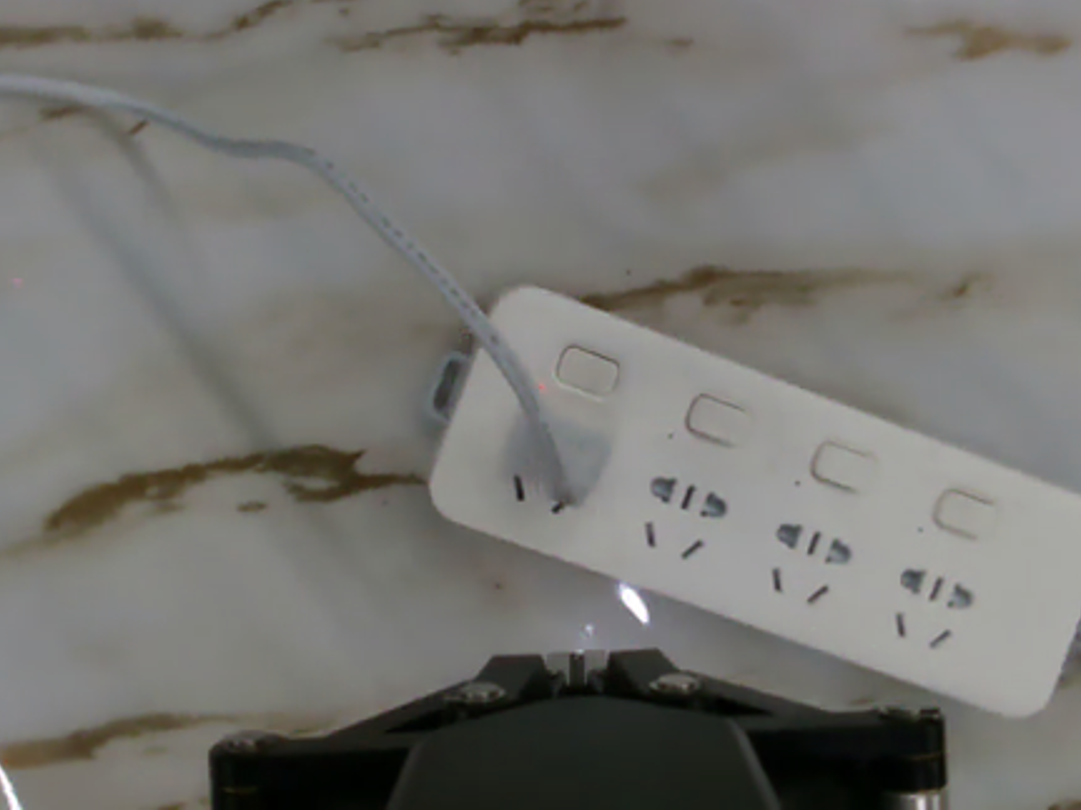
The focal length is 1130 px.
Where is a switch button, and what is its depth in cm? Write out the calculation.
Pixel: (585, 372)
Edge pixels: (558, 361), (614, 382)
Size in the image = √((614 - 558)² + (382 - 361)²) = 60 px
True size ≈ 1.8 cm
Distance from the camera = focal length × true size / size in the image = 1130 × 1.8 / 60 = 33.9 cm
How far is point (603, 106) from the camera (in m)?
0.357
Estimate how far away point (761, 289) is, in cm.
36.8
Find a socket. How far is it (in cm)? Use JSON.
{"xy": [783, 497], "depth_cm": 34.1}
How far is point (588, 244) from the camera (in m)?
0.358
